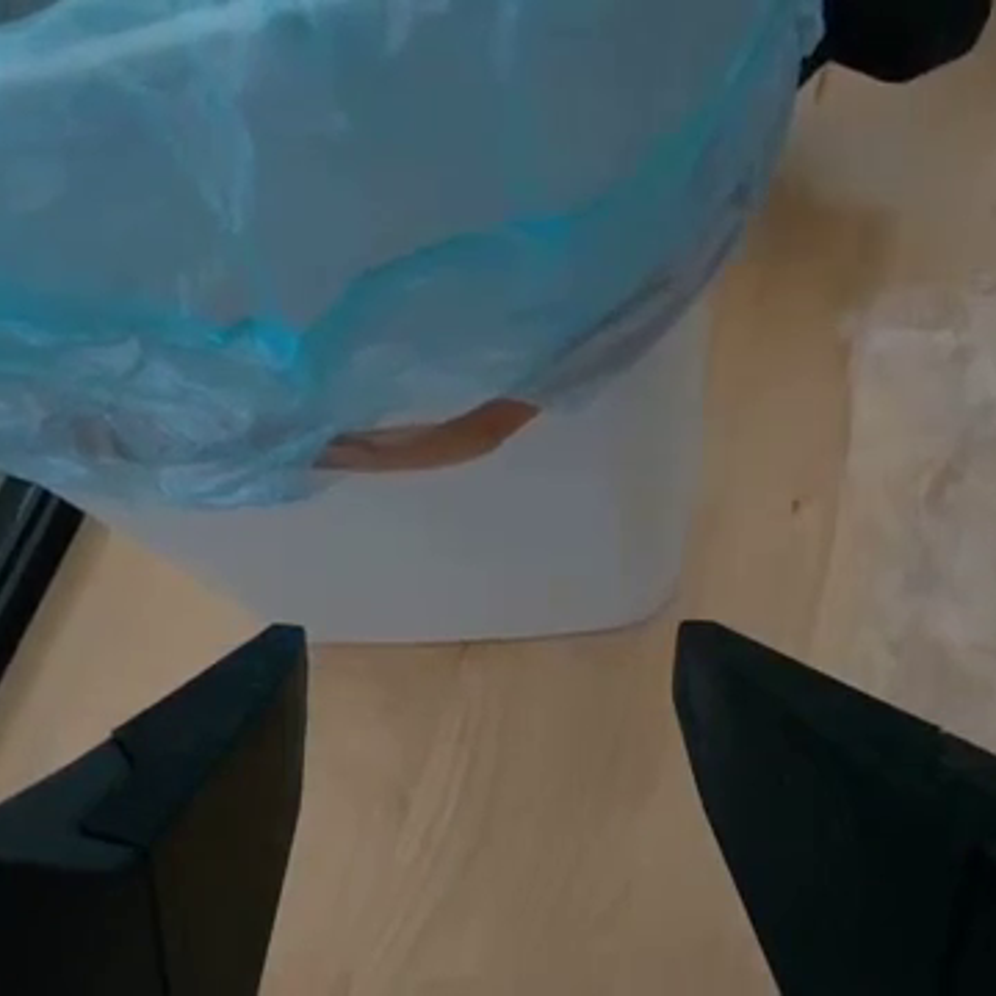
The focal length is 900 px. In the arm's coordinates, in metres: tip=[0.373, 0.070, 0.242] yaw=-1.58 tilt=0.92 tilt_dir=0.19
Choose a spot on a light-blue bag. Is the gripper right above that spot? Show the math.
Light-blue bag: at (142, 239)
Spot straight below the gripper: (628, 910)
Gap right in the picture ≈ -0.045 m
Gap up in the picture ≈ 0.058 m
Picture right, in the arm's axes = (cos(yaw), sin(yaw)) = (cos(-1.58), sin(-1.58)) = (-0.009, -1.000)
Picture up, in the arm's axes = (-sin(yaw), cos(yaw)) = (1.000, -0.009)
Move = gap right × picture right + gap up × picture up = -0.045 × (-0.009, -1.000) + 0.058 × (1.000, -0.009) = (0.058, 0.044) m
Goal = tip + move = (0.373, 0.070) + (0.058, 0.044) = (0.431, 0.114) m
Distance to move = √(0.058² + 0.044²) = 0.073 m
Lined up (within 0.02 m)? 0.073 ≥ 0.02, so no
